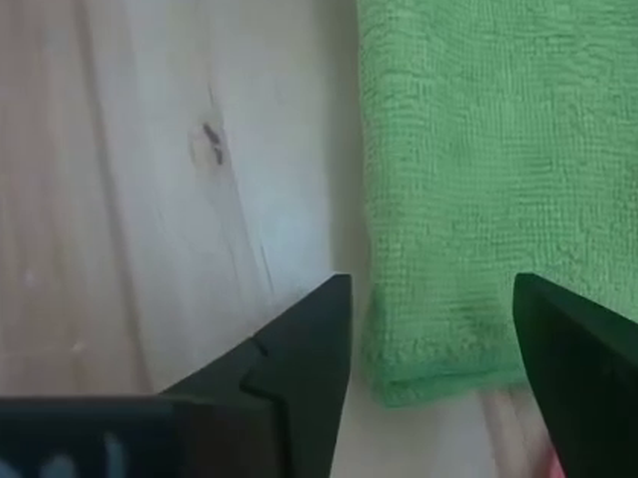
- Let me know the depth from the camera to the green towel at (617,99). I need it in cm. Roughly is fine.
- Roughly 14 cm from the viewpoint.
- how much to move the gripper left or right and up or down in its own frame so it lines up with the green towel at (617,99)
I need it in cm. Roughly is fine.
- The in-plane displacement from the gripper axis to the green towel at (617,99) amounts to 5 cm right and 4 cm up.
